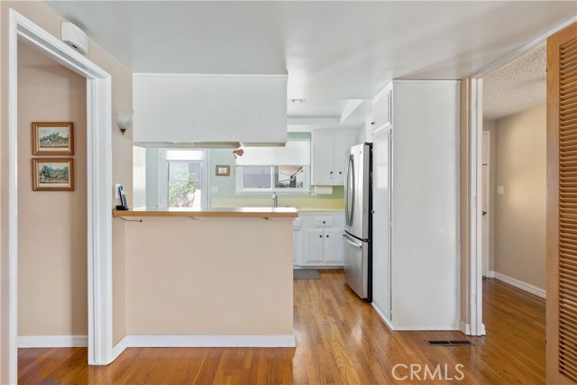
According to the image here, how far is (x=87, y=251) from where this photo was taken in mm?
2494

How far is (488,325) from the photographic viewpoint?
9.96 feet

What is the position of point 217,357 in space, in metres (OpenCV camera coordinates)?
(-0.52, 1.21, 2.46)

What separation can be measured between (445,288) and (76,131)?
3.29m

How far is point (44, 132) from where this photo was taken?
2555 millimetres

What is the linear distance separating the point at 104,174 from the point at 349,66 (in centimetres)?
198

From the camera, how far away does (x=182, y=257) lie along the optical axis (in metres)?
2.66

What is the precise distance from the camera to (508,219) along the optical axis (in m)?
4.43

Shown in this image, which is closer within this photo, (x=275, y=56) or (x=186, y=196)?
(x=275, y=56)

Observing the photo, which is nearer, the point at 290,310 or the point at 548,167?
the point at 548,167

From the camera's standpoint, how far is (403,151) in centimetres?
292

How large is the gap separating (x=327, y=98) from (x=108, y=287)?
2.68 meters

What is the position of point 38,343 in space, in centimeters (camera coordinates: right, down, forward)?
(-193, 116, 260)

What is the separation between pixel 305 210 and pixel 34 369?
139 inches

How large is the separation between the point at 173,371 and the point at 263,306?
2.51 ft

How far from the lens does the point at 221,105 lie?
291 cm

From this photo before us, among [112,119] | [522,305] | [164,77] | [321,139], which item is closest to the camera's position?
[112,119]

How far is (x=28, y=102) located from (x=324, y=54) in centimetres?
225

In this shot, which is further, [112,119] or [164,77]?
[164,77]

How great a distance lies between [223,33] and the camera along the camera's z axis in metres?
2.11

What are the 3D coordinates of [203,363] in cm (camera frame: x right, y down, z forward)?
(-60, 121, 236)

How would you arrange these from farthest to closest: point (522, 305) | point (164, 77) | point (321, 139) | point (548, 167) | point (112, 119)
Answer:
point (321, 139) > point (522, 305) > point (164, 77) > point (112, 119) > point (548, 167)

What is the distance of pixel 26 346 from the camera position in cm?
258
